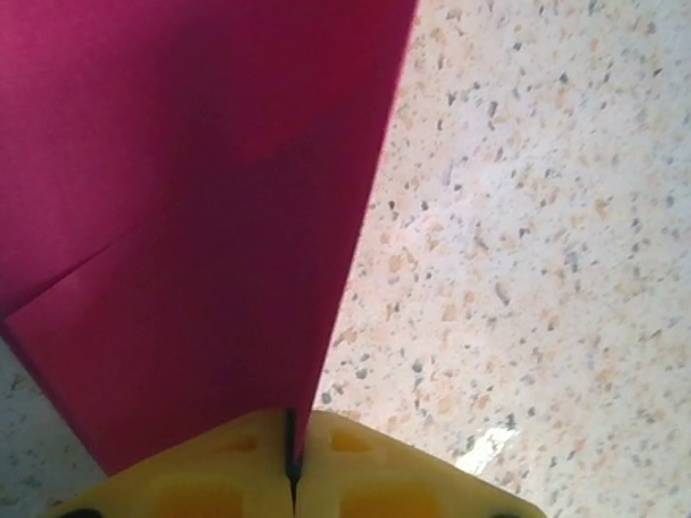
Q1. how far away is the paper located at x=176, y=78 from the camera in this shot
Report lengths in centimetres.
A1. roughly 8.9 cm

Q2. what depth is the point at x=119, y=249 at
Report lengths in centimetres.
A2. roughly 8.7 cm

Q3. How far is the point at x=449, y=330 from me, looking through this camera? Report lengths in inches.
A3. roughly 5.1 in

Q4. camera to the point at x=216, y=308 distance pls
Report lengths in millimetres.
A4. roughly 97 mm

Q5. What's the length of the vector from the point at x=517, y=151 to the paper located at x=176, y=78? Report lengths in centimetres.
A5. roughly 8.0 cm

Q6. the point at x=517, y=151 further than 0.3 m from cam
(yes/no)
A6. no

